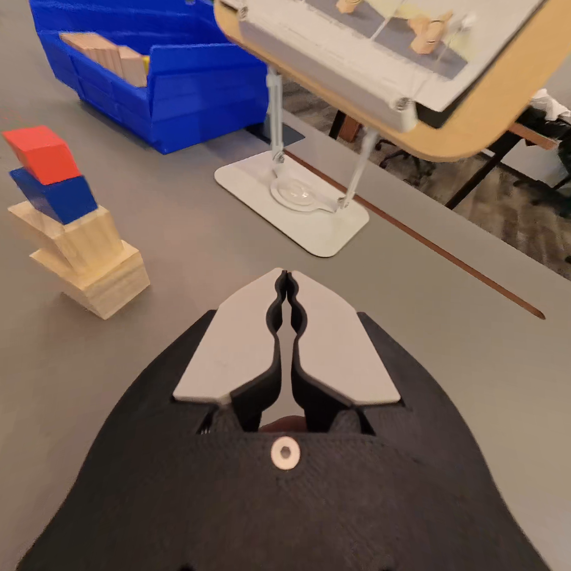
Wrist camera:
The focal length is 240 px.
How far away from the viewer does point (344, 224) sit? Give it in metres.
approximately 0.377 m
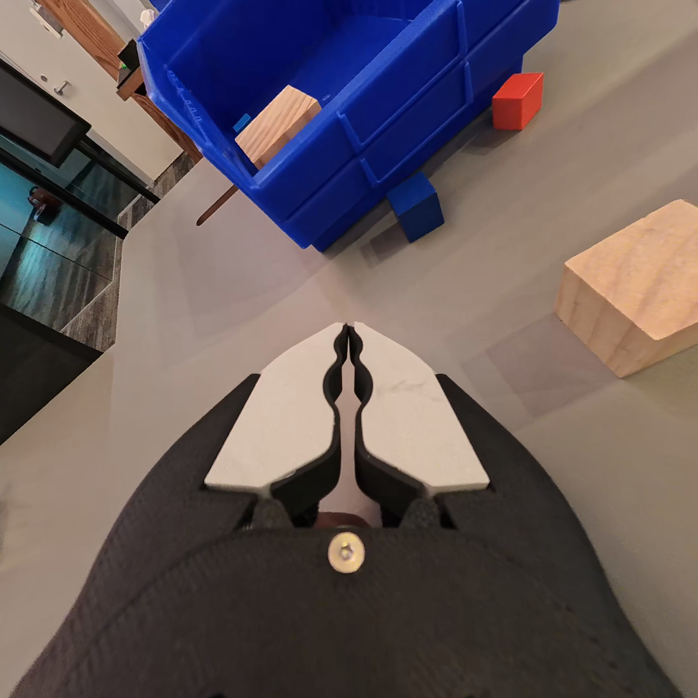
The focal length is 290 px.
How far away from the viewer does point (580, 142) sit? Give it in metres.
approximately 0.167 m
